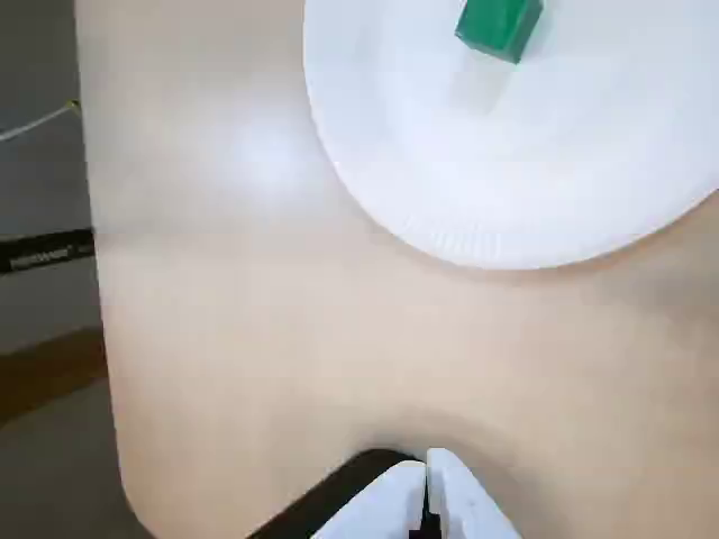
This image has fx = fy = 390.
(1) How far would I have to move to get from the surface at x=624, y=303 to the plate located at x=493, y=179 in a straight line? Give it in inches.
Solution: 3.0 inches
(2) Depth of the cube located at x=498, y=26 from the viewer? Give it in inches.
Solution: 5.6 inches
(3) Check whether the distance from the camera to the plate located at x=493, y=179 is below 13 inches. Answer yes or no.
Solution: Yes
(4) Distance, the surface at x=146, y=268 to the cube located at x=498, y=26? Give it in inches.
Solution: 10.8 inches
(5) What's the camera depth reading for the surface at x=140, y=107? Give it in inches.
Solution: 10.4 inches
